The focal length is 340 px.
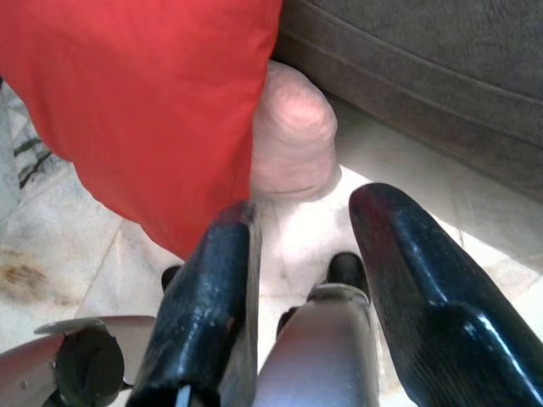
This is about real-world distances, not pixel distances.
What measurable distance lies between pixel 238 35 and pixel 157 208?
232 millimetres

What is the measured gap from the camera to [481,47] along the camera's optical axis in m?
0.23

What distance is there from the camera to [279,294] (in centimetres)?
66.4

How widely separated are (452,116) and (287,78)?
0.16 metres

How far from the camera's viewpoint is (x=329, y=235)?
64.7cm

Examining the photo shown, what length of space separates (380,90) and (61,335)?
1.275 ft

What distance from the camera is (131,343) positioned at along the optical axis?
1.317 ft

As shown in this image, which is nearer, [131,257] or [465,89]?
[465,89]

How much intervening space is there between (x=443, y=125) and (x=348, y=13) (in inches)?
5.03

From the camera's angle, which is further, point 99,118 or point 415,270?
point 99,118

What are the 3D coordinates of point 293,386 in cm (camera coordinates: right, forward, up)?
(1.1, 15.7, -8.5)

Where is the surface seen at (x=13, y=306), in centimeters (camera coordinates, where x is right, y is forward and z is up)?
(-61.1, 81.4, -25.1)

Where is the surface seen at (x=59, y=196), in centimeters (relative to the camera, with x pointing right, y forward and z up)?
(-48.7, 78.8, 1.1)

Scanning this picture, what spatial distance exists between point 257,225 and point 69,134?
1.236 ft

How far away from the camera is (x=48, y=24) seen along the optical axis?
0.25 metres

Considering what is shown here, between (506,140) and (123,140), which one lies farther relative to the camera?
(123,140)

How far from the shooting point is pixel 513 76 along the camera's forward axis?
23.3cm

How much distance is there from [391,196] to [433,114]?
0.25 meters

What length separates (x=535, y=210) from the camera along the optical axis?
0.58m

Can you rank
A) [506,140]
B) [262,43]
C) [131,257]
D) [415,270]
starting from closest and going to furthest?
1. [415,270]
2. [262,43]
3. [506,140]
4. [131,257]

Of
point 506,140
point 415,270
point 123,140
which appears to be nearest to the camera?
point 415,270

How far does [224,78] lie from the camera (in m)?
0.25

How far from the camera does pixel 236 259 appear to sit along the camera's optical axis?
0.208ft
